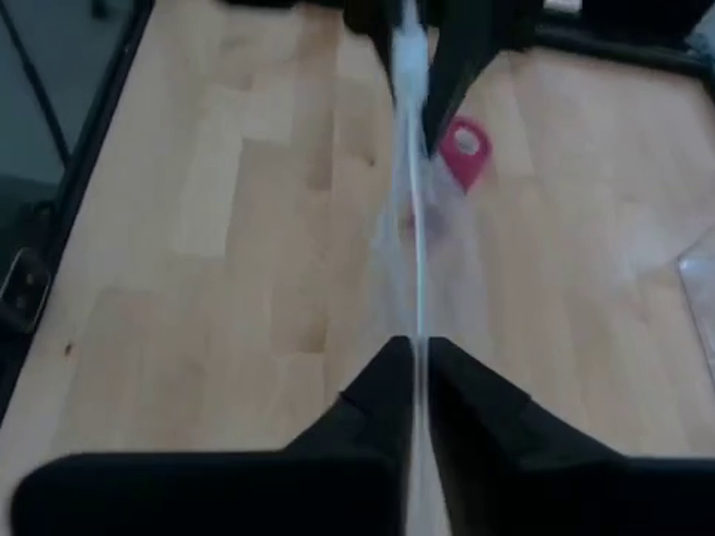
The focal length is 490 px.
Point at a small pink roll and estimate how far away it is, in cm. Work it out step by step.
Location: (465, 143)
Endpoints: (453, 173), (477, 124)
Apparent size = sqrt((477 - 453)^2 + (173 - 124)^2) = 55 px
Actual size: about 4.3 cm
Depth = focal length * actual size / apparent size = 490 * 4.3 / 55 = 38.3 cm
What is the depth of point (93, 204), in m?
0.396
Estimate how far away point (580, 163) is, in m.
0.540
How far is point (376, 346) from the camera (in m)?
0.384
